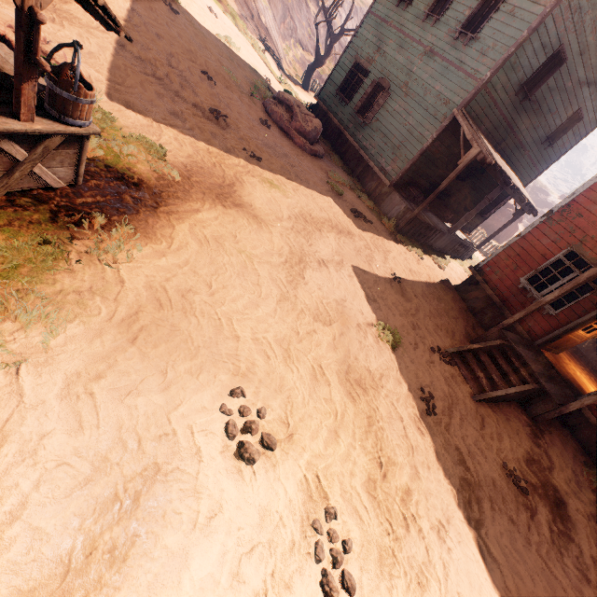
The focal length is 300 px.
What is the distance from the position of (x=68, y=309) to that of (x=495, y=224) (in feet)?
136

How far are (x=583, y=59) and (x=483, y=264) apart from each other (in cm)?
779

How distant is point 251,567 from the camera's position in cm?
231

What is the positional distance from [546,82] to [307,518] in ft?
49.5

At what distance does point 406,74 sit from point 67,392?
1493 cm

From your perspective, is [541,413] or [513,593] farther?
[541,413]

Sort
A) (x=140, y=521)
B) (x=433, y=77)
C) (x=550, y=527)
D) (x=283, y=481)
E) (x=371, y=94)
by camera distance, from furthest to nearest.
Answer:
(x=371, y=94) → (x=433, y=77) → (x=550, y=527) → (x=283, y=481) → (x=140, y=521)

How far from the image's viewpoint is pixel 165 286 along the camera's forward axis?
3512 mm

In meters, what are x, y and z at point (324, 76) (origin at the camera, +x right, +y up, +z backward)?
(2.58, 22.37, -30.02)

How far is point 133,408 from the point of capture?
2543 mm

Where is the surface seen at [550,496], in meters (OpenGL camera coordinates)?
(4.53, -3.56, -5.36)

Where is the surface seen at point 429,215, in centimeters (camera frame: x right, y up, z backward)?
(560, 353, -1275)

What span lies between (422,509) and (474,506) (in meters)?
1.18

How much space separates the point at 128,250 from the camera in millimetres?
3545

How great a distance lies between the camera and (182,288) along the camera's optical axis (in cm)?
367

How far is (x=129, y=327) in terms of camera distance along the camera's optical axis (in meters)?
2.96

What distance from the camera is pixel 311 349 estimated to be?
4309mm

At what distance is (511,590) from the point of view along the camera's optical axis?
3705mm

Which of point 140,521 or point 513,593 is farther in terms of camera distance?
point 513,593

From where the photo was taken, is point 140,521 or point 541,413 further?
point 541,413

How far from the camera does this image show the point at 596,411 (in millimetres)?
7398

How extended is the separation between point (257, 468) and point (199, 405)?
82 centimetres

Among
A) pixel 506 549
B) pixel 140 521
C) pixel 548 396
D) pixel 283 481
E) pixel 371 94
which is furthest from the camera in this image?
pixel 371 94
